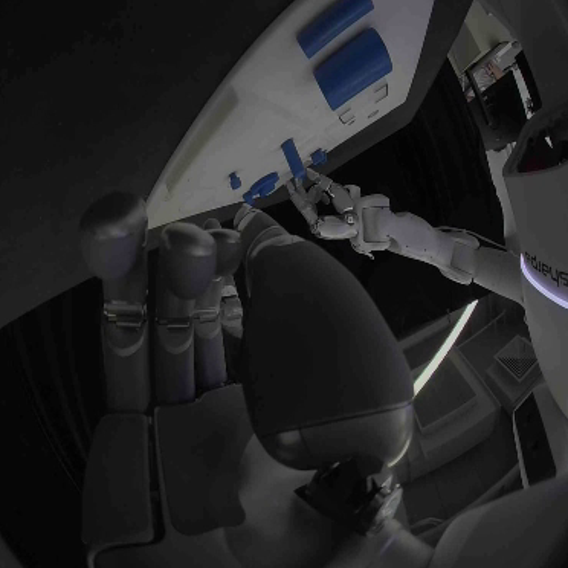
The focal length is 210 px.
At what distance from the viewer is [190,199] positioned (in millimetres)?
243

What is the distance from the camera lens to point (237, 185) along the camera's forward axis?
0.218 meters

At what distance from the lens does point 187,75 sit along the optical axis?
0.283 ft

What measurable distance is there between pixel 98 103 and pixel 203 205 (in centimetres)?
24.3

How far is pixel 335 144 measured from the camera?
0.383 meters

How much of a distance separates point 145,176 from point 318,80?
16.4 cm

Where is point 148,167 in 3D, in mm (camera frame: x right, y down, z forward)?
(-116, -80, 141)

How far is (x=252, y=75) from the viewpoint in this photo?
4.23 inches

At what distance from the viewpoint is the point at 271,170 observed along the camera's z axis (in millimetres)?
329

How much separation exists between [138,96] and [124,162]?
0.056 m

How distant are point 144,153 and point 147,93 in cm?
5.3

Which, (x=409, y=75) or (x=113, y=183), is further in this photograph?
(x=409, y=75)

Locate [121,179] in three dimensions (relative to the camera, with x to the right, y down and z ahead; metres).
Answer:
(-0.135, -0.069, 0.128)

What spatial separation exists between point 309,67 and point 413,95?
37.0 cm

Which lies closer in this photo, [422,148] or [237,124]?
[237,124]

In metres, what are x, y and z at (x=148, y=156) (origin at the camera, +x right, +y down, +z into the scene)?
(-0.108, -0.082, 0.129)

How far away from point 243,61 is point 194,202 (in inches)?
7.93

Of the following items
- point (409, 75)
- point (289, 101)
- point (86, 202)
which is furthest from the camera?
point (409, 75)

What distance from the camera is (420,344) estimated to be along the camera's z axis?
81.32 inches

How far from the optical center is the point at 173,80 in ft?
0.272

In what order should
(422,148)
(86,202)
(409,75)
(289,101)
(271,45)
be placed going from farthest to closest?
(422,148), (409,75), (289,101), (86,202), (271,45)

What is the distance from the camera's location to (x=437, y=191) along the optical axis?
4.204ft

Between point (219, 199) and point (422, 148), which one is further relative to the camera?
point (422, 148)
